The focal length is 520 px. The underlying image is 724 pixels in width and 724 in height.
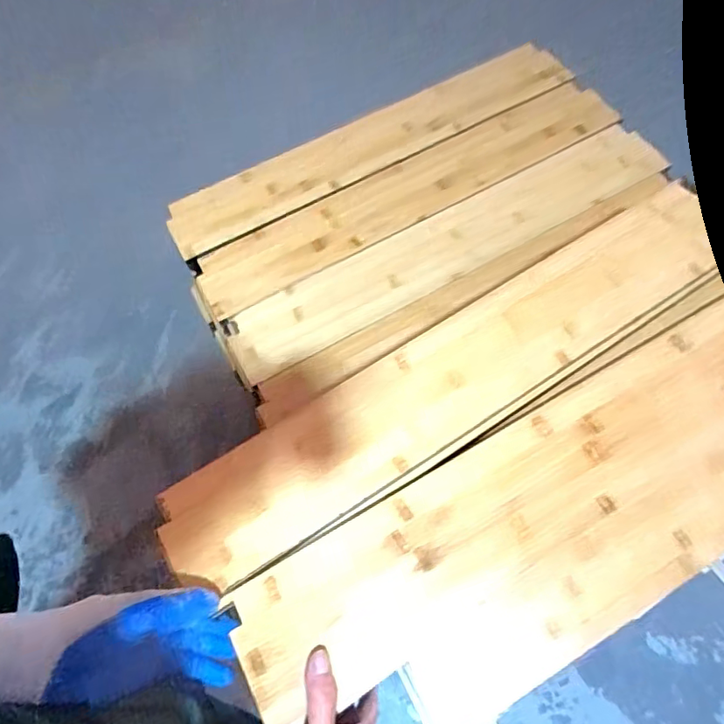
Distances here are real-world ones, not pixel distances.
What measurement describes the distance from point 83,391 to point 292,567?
4.444 ft

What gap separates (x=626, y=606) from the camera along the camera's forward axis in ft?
1.886

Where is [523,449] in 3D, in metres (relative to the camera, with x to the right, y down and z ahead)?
(0.158, 0.085, 0.510)

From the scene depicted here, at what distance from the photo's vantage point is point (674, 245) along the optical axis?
60.3 cm

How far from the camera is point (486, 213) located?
809mm

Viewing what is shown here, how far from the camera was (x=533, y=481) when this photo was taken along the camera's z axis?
0.494 meters

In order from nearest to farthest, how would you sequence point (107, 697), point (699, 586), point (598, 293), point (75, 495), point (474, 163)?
point (107, 697)
point (598, 293)
point (474, 163)
point (699, 586)
point (75, 495)

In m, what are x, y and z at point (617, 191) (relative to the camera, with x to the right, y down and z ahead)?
(0.407, -0.272, 0.827)

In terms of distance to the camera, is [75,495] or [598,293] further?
[75,495]

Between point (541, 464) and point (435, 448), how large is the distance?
0.334ft

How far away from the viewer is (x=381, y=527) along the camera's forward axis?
483mm

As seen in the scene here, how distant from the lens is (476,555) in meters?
0.467

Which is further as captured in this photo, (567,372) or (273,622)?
(567,372)

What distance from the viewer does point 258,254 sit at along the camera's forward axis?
0.802 m

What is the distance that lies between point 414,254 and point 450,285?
72mm

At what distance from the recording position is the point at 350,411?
52.4 centimetres

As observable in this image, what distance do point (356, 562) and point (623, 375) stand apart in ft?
1.077

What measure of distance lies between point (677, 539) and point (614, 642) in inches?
31.05

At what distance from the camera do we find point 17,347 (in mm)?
1740

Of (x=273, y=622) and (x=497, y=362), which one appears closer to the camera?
(x=273, y=622)

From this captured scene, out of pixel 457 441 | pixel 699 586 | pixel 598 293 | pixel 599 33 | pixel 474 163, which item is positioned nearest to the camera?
pixel 457 441

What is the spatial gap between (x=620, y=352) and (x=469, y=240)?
31.4 cm

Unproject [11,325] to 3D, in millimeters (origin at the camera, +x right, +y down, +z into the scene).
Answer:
(-1196, -124, 1777)
